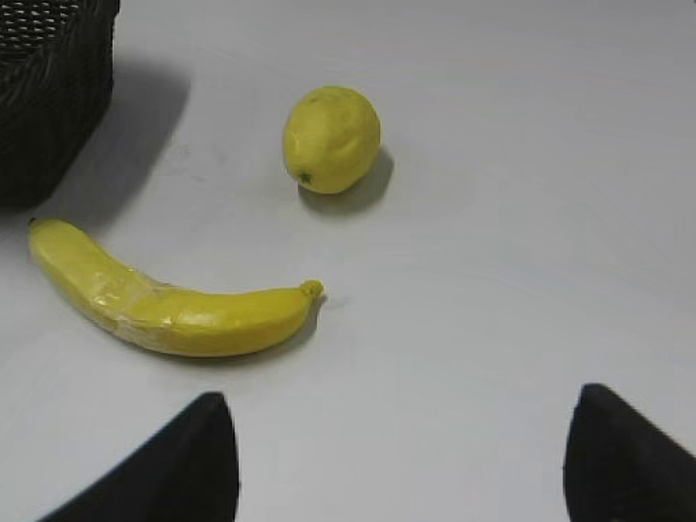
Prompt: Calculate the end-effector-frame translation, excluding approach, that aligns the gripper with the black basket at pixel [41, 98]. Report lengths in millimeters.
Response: Left by 205 millimeters, then up by 19 millimeters

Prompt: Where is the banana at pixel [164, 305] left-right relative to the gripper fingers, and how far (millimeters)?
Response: Left by 130 millimeters

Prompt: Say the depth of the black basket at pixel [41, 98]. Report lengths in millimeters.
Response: 392 millimeters

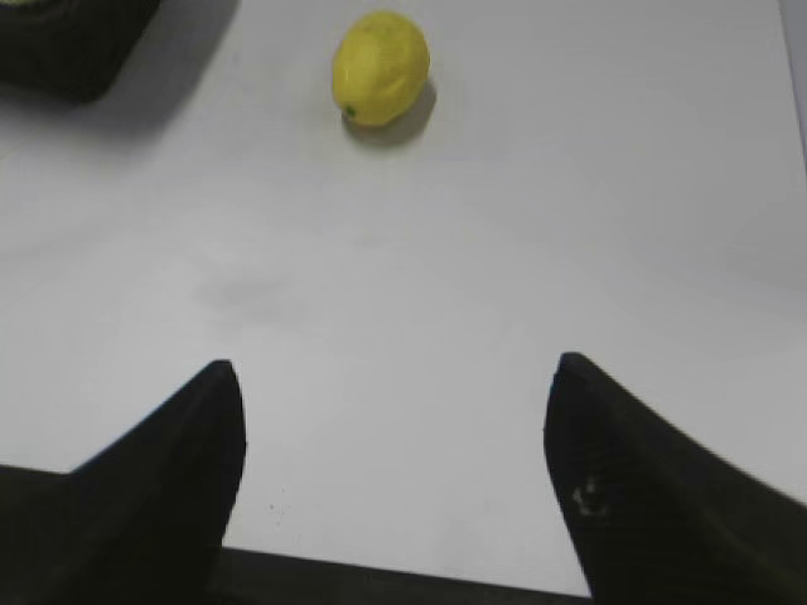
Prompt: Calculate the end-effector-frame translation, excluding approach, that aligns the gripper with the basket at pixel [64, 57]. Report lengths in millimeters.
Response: Left by 197 millimeters, then up by 40 millimeters

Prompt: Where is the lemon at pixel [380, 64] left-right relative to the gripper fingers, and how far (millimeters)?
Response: Left by 7 millimeters

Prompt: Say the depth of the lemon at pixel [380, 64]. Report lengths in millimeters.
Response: 390 millimeters

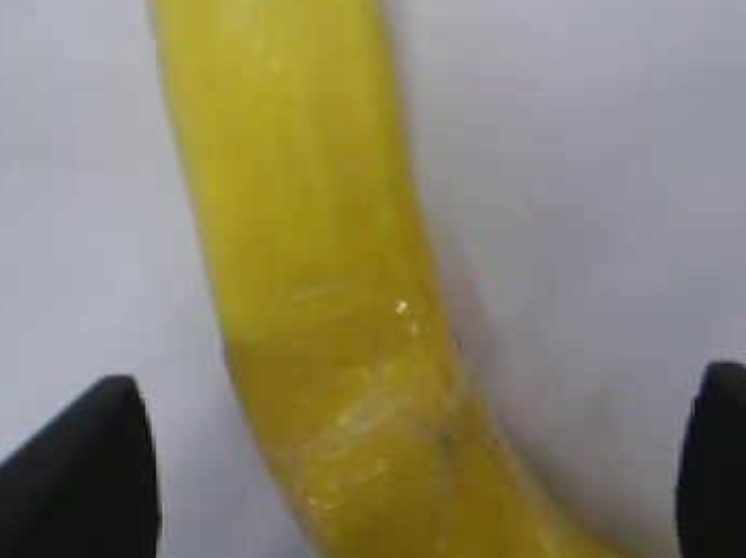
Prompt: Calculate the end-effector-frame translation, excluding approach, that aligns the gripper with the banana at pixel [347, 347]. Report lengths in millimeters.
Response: Left by 9 millimeters, then up by 6 millimeters

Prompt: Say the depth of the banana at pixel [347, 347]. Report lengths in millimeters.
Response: 133 millimeters

